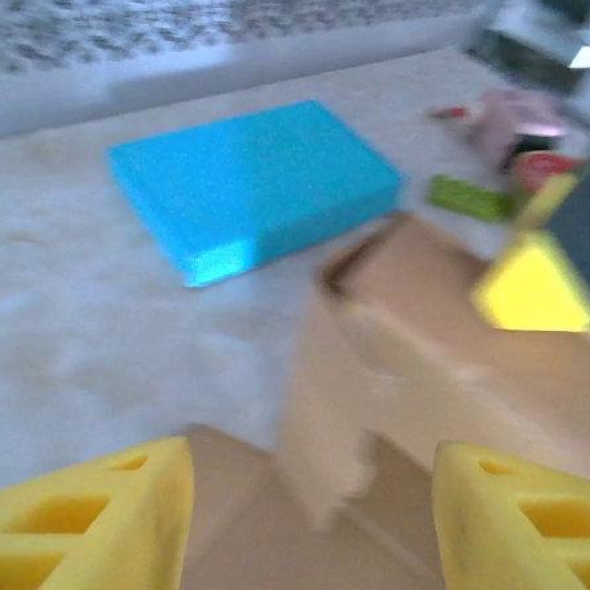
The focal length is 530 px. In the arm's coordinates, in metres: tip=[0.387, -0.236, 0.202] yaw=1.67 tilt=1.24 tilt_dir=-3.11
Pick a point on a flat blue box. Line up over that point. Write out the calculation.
Flat blue box: at (251, 185)
Where the gripper would land: below the image
Error right in the image: about -0.017 m
Error up in the image: about 0.277 m
Image right, in the arm's axes = (cos(yaw), sin(yaw)) = (cos(1.67), sin(1.67)) = (-0.099, 0.995)
Image up, in the arm's axes = (-sin(yaw), cos(yaw)) = (-0.995, -0.099)
Move = error right * image right + error up * image up = -0.017 * (-0.099, 0.995) + 0.277 * (-0.995, -0.099) = (-0.274, -0.044) m
Target = tip + move = (0.387, -0.236) + (-0.274, -0.044) = (0.113, -0.280) m
Length of the move = sqrt((-0.274)^2 + (-0.044)^2) = 0.278 m
Lined up before moving (within 0.02 m)? 0.278 >= 0.02, so no
